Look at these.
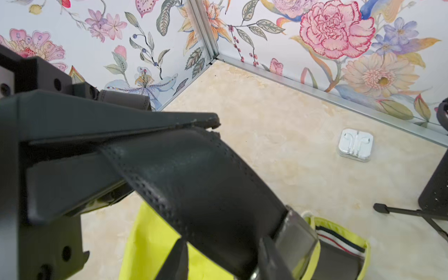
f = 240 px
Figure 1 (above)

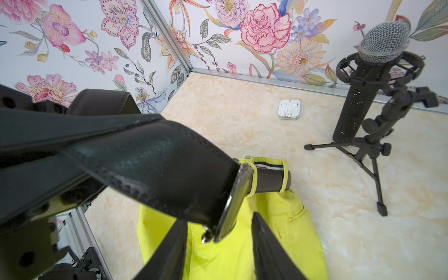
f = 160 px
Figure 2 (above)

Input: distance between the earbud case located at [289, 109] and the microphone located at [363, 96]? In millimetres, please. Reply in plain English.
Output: The straight-line distance between the earbud case located at [289, 109] and the microphone located at [363, 96] is 188 mm.
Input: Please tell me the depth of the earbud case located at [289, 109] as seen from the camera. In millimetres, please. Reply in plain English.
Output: In camera coordinates, the earbud case located at [289, 109] has a depth of 450 mm.
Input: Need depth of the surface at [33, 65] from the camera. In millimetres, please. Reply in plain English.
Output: The surface at [33, 65] has a depth from the camera of 447 mm.
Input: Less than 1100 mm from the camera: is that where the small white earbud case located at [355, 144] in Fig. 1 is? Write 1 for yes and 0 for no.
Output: 1
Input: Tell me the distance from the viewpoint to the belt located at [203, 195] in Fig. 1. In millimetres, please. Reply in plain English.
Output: Relative to the camera, the belt located at [203, 195] in Fig. 1 sits at a depth of 89 mm.
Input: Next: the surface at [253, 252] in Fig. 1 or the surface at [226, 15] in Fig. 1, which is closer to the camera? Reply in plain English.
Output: From the camera's viewpoint, the closer of the surface at [253, 252] in Fig. 1 and the surface at [226, 15] in Fig. 1 is the surface at [253, 252] in Fig. 1.
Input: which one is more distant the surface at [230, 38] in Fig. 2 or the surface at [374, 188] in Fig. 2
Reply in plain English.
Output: Of the two, the surface at [230, 38] in Fig. 2 and the surface at [374, 188] in Fig. 2, the farther is the surface at [230, 38] in Fig. 2.
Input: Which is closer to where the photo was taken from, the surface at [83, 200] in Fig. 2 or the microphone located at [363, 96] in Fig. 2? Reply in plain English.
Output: Between the surface at [83, 200] in Fig. 2 and the microphone located at [363, 96] in Fig. 2, the lens is nearest to the surface at [83, 200] in Fig. 2.
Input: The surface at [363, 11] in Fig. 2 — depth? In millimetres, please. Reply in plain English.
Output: The distance between the camera and the surface at [363, 11] in Fig. 2 comes out to 304 mm.
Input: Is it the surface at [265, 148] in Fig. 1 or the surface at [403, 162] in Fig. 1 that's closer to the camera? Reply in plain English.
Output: Looking at the surface at [265, 148] in Fig. 1 and the surface at [403, 162] in Fig. 1, what sits nearer the lens is the surface at [403, 162] in Fig. 1.
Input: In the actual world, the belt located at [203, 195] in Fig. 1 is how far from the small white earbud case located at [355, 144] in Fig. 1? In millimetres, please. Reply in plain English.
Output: A string stretched from the belt located at [203, 195] in Fig. 1 to the small white earbud case located at [355, 144] in Fig. 1 would measure 471 mm.
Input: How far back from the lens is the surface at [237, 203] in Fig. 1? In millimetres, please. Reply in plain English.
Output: In camera coordinates, the surface at [237, 203] in Fig. 1 has a depth of 94 mm.
